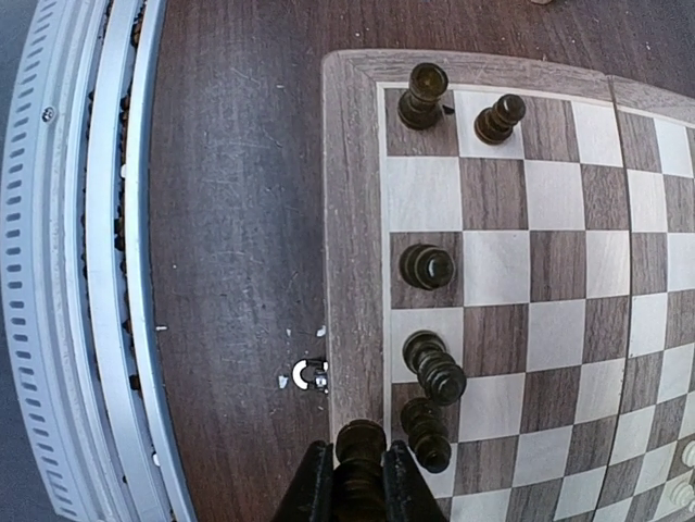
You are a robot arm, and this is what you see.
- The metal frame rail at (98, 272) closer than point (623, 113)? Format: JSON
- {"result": false}
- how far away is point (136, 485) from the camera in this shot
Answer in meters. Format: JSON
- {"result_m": 0.170}
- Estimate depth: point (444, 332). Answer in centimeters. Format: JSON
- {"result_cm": 14.4}
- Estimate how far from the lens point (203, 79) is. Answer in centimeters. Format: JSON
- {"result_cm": 17.0}
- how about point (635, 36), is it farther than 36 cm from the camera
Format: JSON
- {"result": false}
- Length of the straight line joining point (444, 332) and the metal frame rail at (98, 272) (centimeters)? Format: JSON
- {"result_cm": 18.1}
